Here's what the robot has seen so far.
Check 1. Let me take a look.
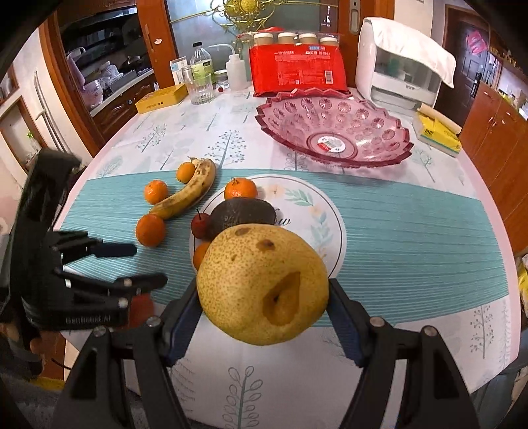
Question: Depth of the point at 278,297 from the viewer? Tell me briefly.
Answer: Approximately 8.9 cm.

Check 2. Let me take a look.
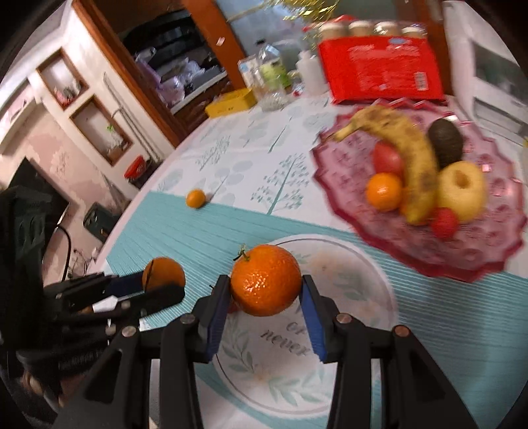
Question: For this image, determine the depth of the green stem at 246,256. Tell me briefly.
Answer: Approximately 11.5 cm.

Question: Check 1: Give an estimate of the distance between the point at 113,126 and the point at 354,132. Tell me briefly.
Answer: About 159.9 cm apart.

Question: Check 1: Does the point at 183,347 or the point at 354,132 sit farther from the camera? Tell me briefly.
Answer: The point at 354,132, by depth.

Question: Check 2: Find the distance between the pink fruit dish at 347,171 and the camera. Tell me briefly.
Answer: Roughly 21.6 cm from the viewpoint.

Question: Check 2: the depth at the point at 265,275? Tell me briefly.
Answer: 10.3 cm.

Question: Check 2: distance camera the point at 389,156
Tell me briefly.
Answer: Its depth is about 18.0 cm.

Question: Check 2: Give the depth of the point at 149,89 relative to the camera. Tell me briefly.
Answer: Somewhere near 89.7 cm.

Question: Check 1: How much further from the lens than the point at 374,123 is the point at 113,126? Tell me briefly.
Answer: Depth difference is 72.5 cm.

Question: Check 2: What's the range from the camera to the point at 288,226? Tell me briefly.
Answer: That's 25.4 cm.

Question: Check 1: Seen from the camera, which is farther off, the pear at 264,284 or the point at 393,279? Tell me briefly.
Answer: That's the point at 393,279.

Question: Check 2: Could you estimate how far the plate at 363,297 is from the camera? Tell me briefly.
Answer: I'd estimate 17.2 cm.

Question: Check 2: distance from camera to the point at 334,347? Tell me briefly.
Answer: 6.7 cm or so.

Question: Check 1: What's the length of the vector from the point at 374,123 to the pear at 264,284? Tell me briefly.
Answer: About 41.1 cm apart.

